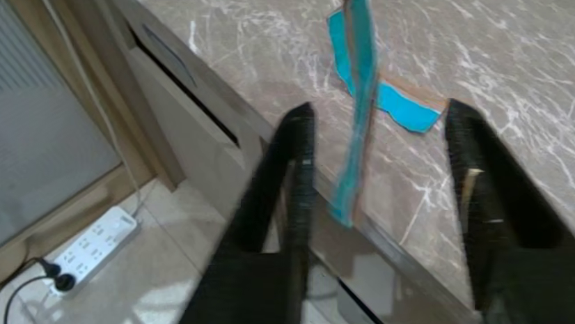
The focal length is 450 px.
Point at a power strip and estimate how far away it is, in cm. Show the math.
Position in the image: (94, 248)
Opposite edges: (77, 238), (103, 265)
Size in pixels = sqrt((103 - 77)^2 + (265 - 238)^2) = 37 px
Physical size ≈ 9.5 cm
Distance = focal length * physical size / size in pixels = 450 * 9.5 / 37 = 115.5 cm
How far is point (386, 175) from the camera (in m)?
0.310
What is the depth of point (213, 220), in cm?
116.4
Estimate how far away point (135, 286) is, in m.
1.064
